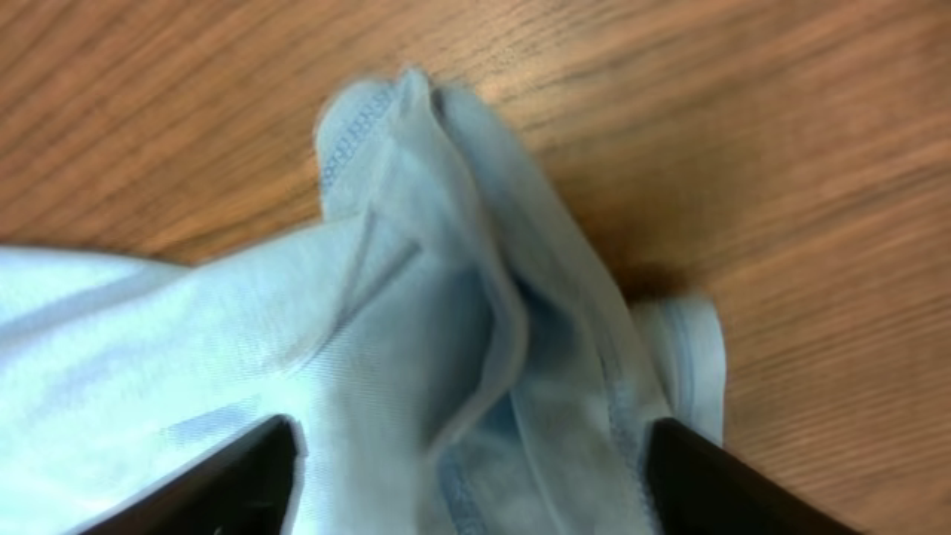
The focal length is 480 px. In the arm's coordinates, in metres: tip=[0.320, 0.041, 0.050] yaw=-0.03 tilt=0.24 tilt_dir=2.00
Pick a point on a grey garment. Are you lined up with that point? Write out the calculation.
Grey garment: at (418, 326)
Spot straight below the gripper: (491, 338)
Offset right in the image ≈ -0.023 m
Offset up in the image ≈ 0.002 m
Image right, in the arm's axes = (cos(yaw), sin(yaw)) = (cos(-0.03), sin(-0.03)) = (1.000, -0.030)
Image up, in the arm's axes = (-sin(yaw), cos(yaw)) = (0.030, 1.000)
Move = offset right × image right + offset up × image up = -0.023 × (1.000, -0.030) + 0.002 × (0.030, 1.000) = (-0.023, 0.003) m
Goal = tip + move = (0.320, 0.041) + (-0.023, 0.003) = (0.297, 0.044) m
Distance to move = √((-0.023)² + 0.003²) = 0.023 m
Lined up (within 0.02 m)? 0.023 ≥ 0.02, so no
